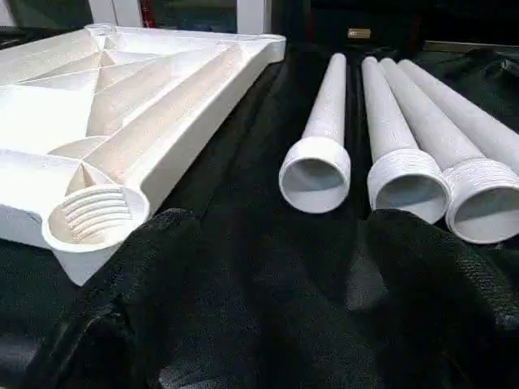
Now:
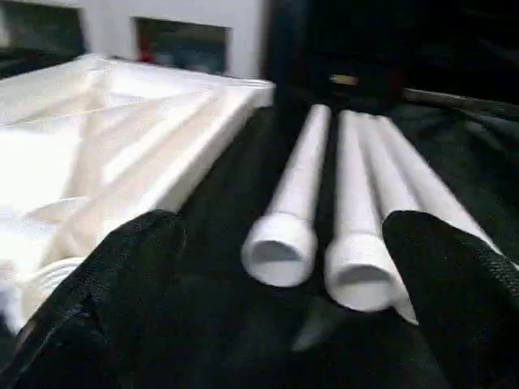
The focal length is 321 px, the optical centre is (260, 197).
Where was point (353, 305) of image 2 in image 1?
hidden
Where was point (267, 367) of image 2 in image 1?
[315, 283]
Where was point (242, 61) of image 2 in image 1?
[250, 22]
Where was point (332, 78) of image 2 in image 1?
[346, 32]
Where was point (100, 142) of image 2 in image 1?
[114, 93]
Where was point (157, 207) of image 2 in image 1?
[180, 140]
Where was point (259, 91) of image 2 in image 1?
[273, 44]
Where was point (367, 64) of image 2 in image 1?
[382, 14]
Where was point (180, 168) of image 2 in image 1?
[200, 107]
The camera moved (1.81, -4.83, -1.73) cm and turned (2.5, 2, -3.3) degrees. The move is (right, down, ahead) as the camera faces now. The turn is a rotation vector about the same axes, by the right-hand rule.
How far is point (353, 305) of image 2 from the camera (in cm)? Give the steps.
In image 1: hidden, so can't triangulate
Estimated depth: about 24.0 cm
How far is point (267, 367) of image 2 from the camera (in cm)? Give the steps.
In image 1: (315, 283)
Lens distortion: small
With the camera's turn undone = (315, 283) rotated by (-2.5, -2, 3.3) degrees = (299, 300)
Disparity in y = 300 - 367 = -67 px
Pixels from centre = 300 - 197 = 103 px
Depth = (focal length * move down - pixels from centre * move ahead) / disparity = (321 * (-4.83) - 103 * (-1.73)) / (-67) = (-1550.43 - (-178.19)) / (-67) = -1372.24 / (-67) = 20.5 cm
